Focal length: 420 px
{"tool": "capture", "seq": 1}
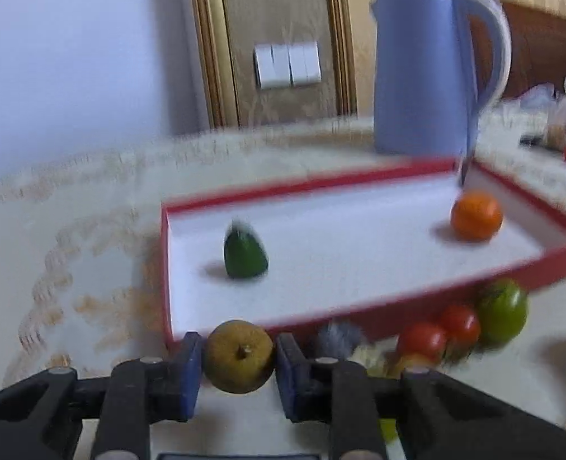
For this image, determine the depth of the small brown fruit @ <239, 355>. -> 13 centimetres
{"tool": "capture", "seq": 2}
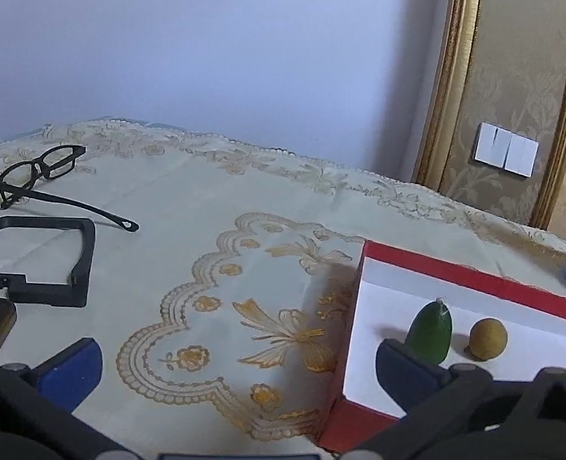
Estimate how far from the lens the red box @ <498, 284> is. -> 32 centimetres
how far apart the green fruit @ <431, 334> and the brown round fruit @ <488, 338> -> 5 centimetres
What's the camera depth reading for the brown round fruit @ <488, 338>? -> 25 centimetres
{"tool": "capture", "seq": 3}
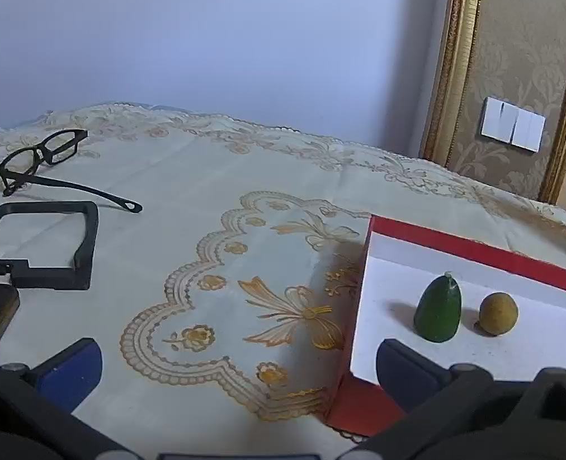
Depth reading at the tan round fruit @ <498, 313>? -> 25 centimetres
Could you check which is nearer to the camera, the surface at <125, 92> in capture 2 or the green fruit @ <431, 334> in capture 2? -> The green fruit @ <431, 334> in capture 2
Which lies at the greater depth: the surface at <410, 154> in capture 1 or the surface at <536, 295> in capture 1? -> The surface at <410, 154> in capture 1
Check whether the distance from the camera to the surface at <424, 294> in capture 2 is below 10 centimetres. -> No
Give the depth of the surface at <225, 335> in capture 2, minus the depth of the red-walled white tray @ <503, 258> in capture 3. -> -7 centimetres
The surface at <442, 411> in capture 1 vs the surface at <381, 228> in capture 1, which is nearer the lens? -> The surface at <442, 411> in capture 1
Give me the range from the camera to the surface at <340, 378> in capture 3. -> 17 centimetres
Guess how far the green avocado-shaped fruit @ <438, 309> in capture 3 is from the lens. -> 24 centimetres
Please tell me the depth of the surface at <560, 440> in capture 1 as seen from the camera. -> 6 centimetres
